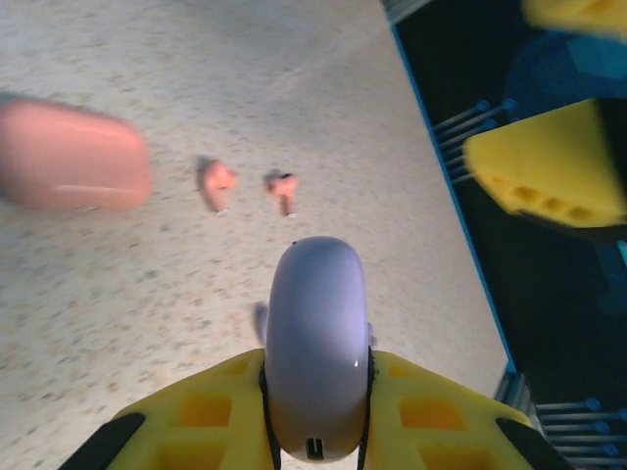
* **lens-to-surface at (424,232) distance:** 50 centimeters
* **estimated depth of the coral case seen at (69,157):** 15 centimeters
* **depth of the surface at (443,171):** 70 centimeters
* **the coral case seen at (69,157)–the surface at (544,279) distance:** 70 centimeters
